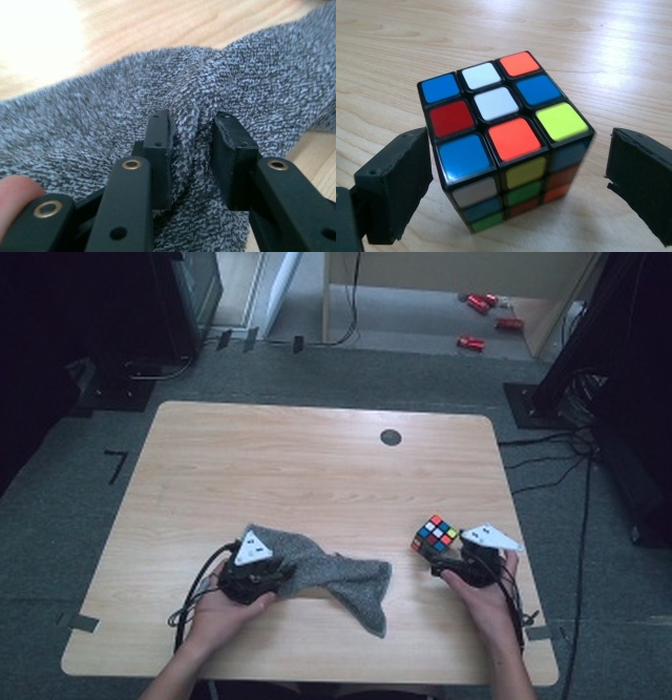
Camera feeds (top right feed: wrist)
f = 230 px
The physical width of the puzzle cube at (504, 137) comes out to 4.9 centimetres.
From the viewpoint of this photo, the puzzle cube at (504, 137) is 7.2 centimetres away.
